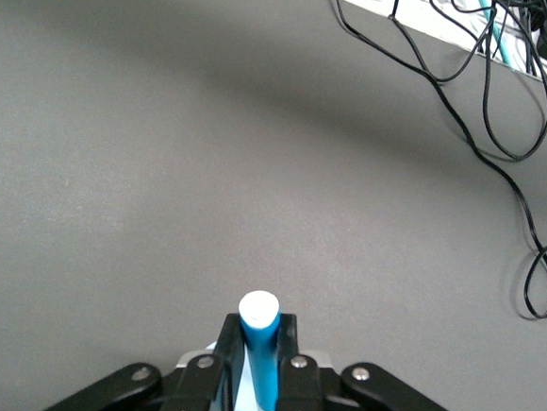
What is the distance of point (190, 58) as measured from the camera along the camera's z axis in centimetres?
38.9

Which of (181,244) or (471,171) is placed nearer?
(181,244)

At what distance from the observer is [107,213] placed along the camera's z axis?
1.047 feet

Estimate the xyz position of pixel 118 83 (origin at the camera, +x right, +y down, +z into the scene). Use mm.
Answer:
(-154, -121, 363)

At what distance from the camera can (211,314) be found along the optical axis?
30.5 centimetres

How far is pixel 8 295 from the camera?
28.4 cm

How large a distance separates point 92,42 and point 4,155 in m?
0.143

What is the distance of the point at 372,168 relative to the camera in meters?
0.381

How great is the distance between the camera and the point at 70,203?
1.036ft

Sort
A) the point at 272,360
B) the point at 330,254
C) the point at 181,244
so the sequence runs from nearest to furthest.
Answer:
the point at 272,360 → the point at 181,244 → the point at 330,254

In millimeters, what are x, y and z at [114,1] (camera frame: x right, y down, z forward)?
(-171, -220, 396)

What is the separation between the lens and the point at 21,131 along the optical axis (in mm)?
330

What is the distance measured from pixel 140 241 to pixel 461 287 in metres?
0.306

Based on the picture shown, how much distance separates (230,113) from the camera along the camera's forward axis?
0.374 metres

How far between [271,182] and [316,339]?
150mm

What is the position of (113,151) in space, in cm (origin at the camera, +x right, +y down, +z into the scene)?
(-14.8, -5.0, 33.9)

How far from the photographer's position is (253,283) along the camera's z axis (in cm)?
32.0

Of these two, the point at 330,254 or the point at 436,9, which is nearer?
the point at 330,254

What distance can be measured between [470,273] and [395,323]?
0.099m

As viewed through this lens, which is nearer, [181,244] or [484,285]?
[181,244]

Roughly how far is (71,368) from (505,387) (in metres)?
0.373

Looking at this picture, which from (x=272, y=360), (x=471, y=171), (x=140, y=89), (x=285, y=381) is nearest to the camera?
(x=285, y=381)

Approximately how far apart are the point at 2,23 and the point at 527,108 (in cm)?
59.4
